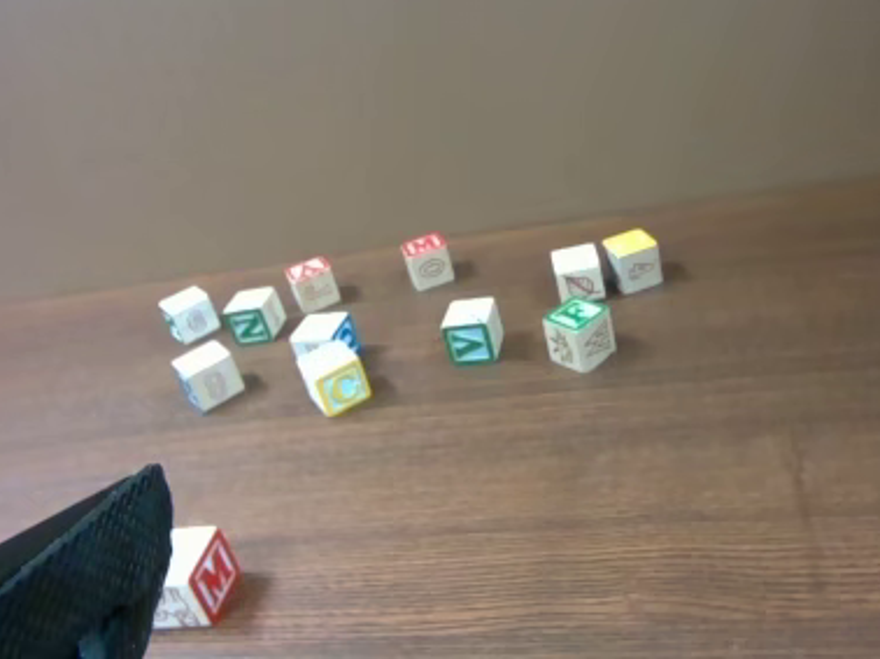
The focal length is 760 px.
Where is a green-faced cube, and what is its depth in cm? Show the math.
Position in the image: (576, 324)
Edge pixels: (571, 299), (586, 372)
Size in the image = sqrt((586 - 571)^2 + (372 - 299)^2) = 75 px
Actual size ≈ 4.3 cm
Distance = focal length * actual size / size in the image = 760 * 4.3 / 75 = 43.6 cm
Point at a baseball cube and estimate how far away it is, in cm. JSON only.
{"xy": [208, 376], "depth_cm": 47.5}
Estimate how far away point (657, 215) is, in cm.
60.6
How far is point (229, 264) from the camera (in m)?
0.683
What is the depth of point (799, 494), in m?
0.326
